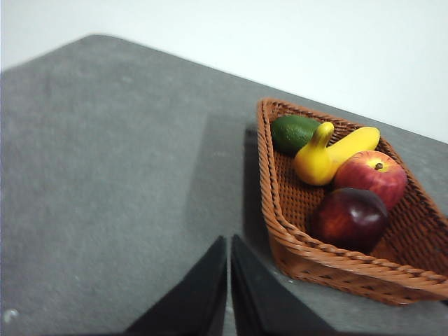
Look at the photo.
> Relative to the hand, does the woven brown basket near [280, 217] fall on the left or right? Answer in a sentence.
Compared with the jaws, the woven brown basket near [280, 217] is off to the right.
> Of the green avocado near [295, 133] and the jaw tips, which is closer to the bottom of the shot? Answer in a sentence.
The jaw tips are closer to the bottom edge than the green avocado near [295, 133].
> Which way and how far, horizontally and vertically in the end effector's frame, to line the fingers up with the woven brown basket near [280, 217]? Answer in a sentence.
To line the gripper up with the woven brown basket near [280, 217] in its own frame, it should move 3.7 cm right and 4.5 cm down.
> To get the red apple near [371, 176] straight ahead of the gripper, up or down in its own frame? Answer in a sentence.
To aim directly at the red apple near [371, 176], the end effector must shift, in its own frame, down.
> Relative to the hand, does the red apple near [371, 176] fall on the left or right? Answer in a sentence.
Compared with the jaws, the red apple near [371, 176] is off to the right.
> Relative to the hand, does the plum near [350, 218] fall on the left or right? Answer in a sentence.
Compared with the jaws, the plum near [350, 218] is off to the right.
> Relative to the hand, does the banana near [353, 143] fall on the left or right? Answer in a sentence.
Compared with the jaws, the banana near [353, 143] is off to the right.
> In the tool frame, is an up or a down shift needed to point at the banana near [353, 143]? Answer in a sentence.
In the gripper frame, pointing straight at the banana near [353, 143] requires the gripper to move down.
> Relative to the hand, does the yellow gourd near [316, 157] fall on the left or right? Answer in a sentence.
Compared with the jaws, the yellow gourd near [316, 157] is off to the right.
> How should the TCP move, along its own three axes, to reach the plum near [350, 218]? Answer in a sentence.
Using the gripper's own axes, the move from the fingertips to the plum near [350, 218] is 10.0 cm right, 6.2 cm down and 13.0 cm forward.
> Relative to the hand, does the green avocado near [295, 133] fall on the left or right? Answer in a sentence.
Compared with the jaws, the green avocado near [295, 133] is off to the right.
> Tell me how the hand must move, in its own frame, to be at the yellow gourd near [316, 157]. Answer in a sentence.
Measured from the fingertips in the gripper frame, the yellow gourd near [316, 157] lies 8.9 cm right, 3.4 cm down and 20.8 cm forward.
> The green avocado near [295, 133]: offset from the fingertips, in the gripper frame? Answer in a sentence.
Measured from the fingertips in the tool frame, the green avocado near [295, 133] lies 8.4 cm right, 3.1 cm down and 29.7 cm forward.
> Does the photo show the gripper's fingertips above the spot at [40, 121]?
No.
